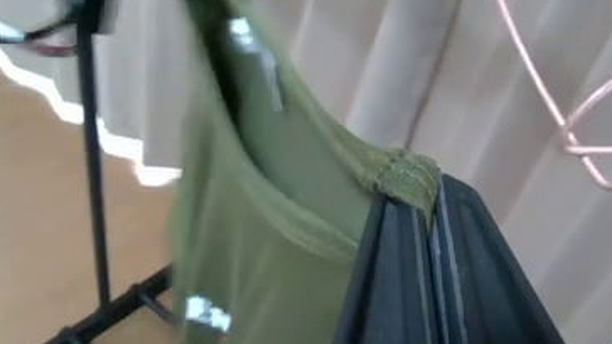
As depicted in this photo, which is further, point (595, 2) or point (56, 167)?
point (56, 167)

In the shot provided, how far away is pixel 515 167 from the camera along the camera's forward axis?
2.802 feet

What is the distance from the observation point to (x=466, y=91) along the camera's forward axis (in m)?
0.859

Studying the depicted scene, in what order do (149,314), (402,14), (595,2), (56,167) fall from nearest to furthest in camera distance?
(595,2)
(402,14)
(149,314)
(56,167)

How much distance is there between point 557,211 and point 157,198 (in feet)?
3.288

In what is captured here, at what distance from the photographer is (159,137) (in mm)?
1413

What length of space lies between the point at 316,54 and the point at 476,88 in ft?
1.002

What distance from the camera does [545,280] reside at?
888 mm

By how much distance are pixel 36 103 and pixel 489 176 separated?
4.323 feet

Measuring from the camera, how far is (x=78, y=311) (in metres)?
1.168

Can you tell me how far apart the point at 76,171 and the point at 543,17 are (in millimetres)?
1194

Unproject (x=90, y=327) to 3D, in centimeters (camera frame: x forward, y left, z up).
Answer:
(112.2, 41.9, -30.9)

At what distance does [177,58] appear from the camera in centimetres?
125.8

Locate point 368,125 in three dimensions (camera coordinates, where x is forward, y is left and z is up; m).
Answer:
(0.950, -0.112, 0.080)

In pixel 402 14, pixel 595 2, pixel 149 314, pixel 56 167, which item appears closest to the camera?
pixel 595 2

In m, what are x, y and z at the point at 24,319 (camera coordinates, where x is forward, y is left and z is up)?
(1.134, 0.544, -0.292)

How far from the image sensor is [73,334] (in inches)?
43.35

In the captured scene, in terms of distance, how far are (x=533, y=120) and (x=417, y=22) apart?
0.233 metres

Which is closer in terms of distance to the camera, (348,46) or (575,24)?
(575,24)

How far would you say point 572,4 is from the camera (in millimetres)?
703

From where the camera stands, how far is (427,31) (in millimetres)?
849

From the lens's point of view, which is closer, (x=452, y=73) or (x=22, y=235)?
(x=452, y=73)

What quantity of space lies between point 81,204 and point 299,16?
756 mm
